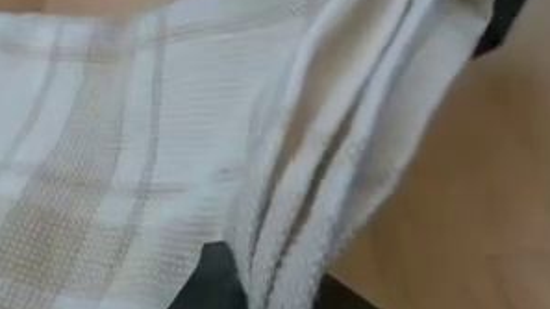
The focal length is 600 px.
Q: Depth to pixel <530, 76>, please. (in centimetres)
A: Roughly 20.7cm.
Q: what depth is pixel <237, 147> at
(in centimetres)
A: Maybe 14.3cm.
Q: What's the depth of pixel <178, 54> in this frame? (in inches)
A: Pixel <178, 54> sits about 6.5in away.
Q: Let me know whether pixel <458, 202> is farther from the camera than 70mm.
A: yep
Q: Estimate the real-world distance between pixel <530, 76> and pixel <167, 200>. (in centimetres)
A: Straight line: 13.1cm.
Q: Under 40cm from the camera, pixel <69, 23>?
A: yep
